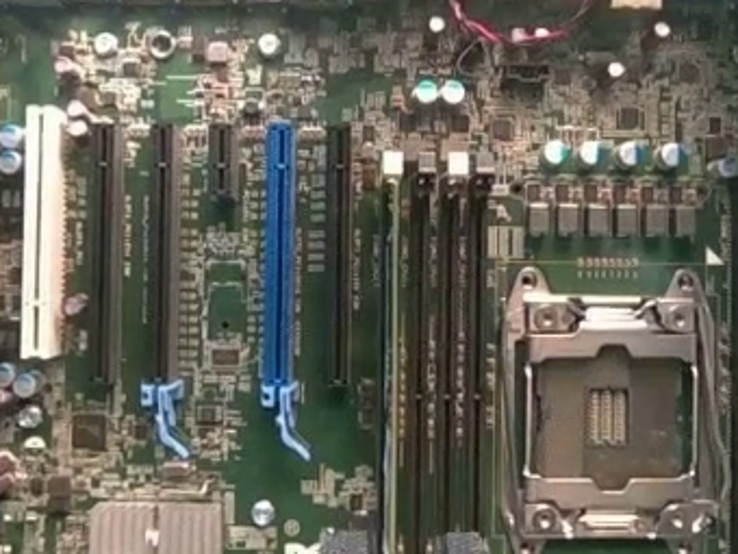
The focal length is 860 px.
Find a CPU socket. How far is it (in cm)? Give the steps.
Position in the image: (611, 409)
Edge pixels: (613, 296), (613, 539)
Apparent size = 539 − 296 = 243 px
True size ≈ 8.5 cm
Distance = focal length × true size ÷ apparent size = 860 × 8.5 ÷ 243 = 30.1 cm
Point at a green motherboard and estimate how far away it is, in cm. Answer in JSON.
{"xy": [315, 207], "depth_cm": 30.4}
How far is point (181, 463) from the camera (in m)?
0.30
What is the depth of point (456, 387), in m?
0.30
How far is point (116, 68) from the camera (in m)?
0.30
